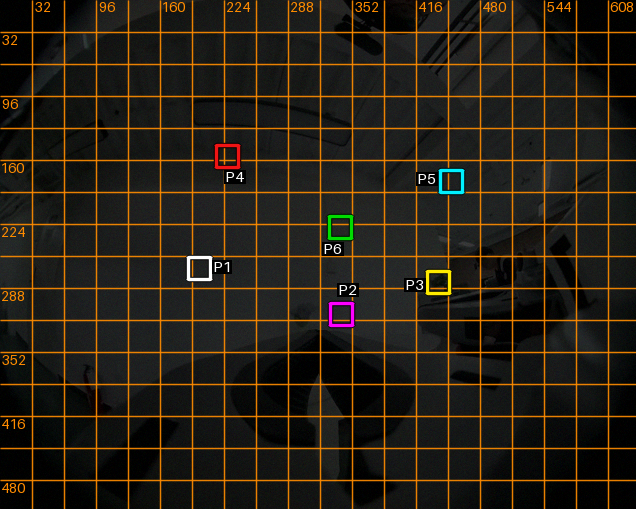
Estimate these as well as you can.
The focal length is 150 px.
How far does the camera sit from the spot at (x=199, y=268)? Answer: 90 centimetres.
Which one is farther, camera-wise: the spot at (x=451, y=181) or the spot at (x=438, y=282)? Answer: The spot at (x=451, y=181).
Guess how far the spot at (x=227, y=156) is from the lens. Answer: 127 centimetres.
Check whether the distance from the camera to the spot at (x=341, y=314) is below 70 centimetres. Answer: No.
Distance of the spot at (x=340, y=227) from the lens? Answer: 143 centimetres.
